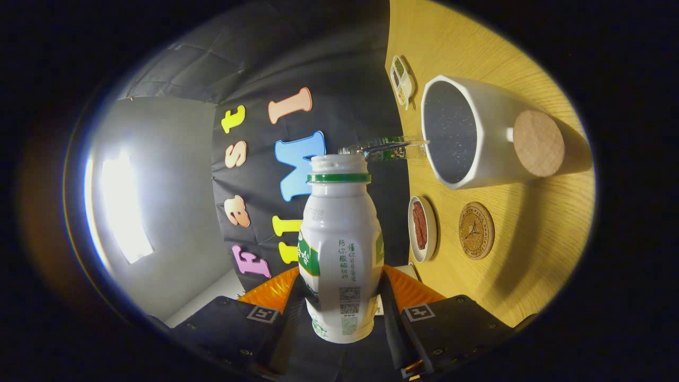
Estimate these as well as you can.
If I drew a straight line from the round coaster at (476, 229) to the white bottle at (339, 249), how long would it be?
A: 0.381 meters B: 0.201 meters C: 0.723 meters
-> B
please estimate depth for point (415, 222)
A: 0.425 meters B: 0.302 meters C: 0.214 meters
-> A
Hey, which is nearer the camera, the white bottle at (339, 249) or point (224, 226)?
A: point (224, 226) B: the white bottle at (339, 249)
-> B
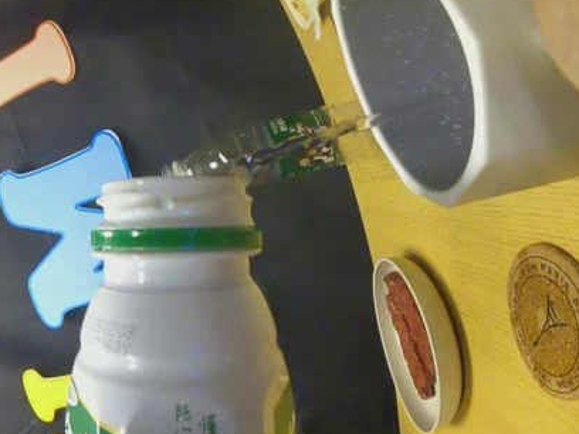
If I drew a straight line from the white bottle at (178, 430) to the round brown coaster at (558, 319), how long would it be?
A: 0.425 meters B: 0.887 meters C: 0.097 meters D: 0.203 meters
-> D
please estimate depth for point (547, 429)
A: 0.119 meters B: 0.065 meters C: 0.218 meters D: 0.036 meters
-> C
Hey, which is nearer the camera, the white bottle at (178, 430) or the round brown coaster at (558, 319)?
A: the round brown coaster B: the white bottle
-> B
